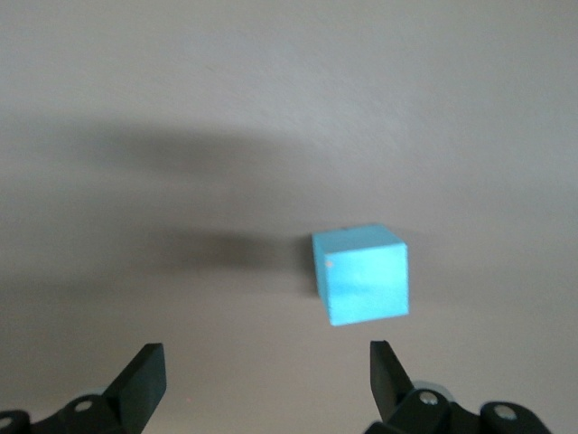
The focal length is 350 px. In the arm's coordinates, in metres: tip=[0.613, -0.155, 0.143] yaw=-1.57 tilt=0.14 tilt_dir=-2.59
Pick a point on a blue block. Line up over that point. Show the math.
Blue block: at (362, 259)
Where the gripper would land: (264, 247)
Offset right in the image: about 0.072 m
Offset up in the image: about 0.006 m, ignoring height (the point only appears below the landing spot because of the viewpoint)
Image right, in the arm's axes = (cos(yaw), sin(yaw)) = (cos(-1.57), sin(-1.57)) = (0.001, -1.000)
Image up, in the arm's axes = (-sin(yaw), cos(yaw)) = (1.000, 0.001)
Move = offset right * image right + offset up * image up = 0.072 * (0.001, -1.000) + 0.006 * (1.000, 0.001) = (0.006, -0.072) m
Target = tip + move = (0.613, -0.155) + (0.006, -0.072) = (0.619, -0.227) m
Distance to move = sqrt(0.006^2 + (-0.072)^2) = 0.072 m
Lined up before the move (within 0.02 m)? 0.072 >= 0.02, so no
